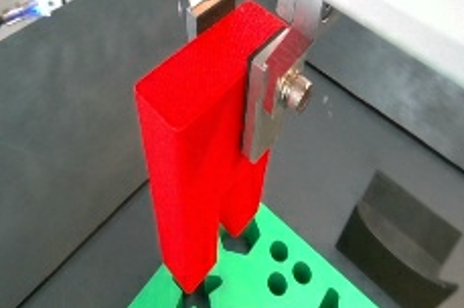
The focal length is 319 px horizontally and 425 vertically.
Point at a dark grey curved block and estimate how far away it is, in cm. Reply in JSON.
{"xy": [400, 242], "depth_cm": 43.1}
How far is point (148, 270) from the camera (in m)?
0.413
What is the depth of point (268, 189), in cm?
48.0
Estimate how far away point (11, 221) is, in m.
0.369
